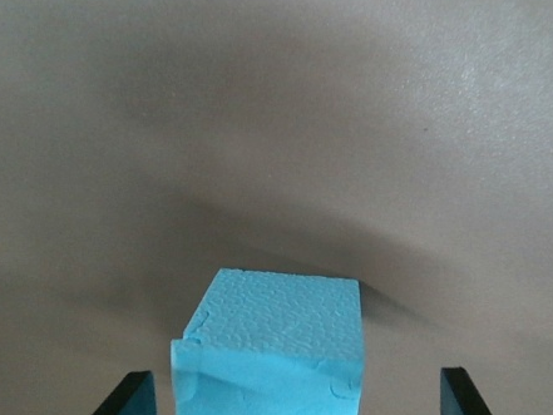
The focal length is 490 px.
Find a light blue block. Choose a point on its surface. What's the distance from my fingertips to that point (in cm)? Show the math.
Where the fingertips would meet: at (299, 375), depth ≈ 16.4 cm
Light blue block: at (268, 359), depth ≈ 14.3 cm
Forward = object depth - fingertip depth = 14.3 - 16.4 = -2.1 cm
Right of the fingertips ≈ -0.8 cm
Down from the fingertips ≈ -1.2 cm
Total distance = √(forward² + right² + down²) = √((-2.1)² + (-0.8)² + (-1.2)²) = 2.5 cm
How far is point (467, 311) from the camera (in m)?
0.200
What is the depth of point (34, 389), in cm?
21.9
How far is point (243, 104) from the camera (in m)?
0.180
